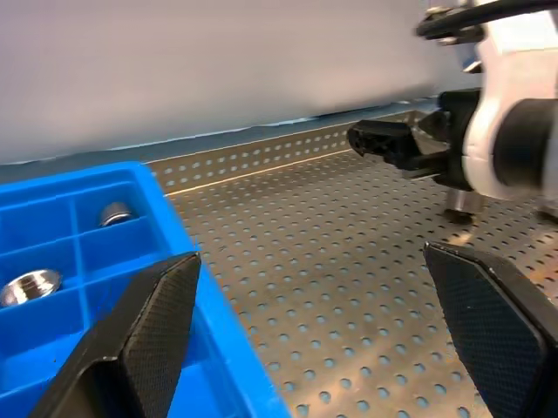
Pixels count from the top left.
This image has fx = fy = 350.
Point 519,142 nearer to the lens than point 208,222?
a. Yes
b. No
a
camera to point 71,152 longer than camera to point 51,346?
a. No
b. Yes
b
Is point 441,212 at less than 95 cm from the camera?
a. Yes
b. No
a
